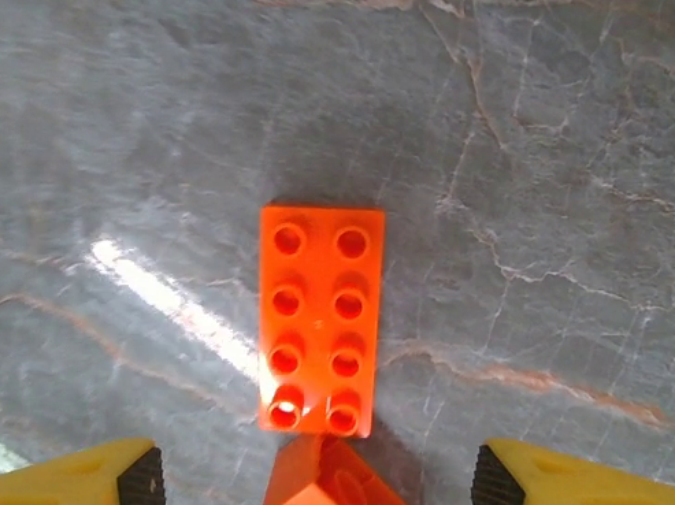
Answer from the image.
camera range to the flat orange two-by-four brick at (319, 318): 14.0 cm
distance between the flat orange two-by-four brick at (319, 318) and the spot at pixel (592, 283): 7.4 cm
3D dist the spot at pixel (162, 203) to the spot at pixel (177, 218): 0.6 cm
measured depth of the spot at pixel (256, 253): 14.8 cm
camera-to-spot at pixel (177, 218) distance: 14.7 cm
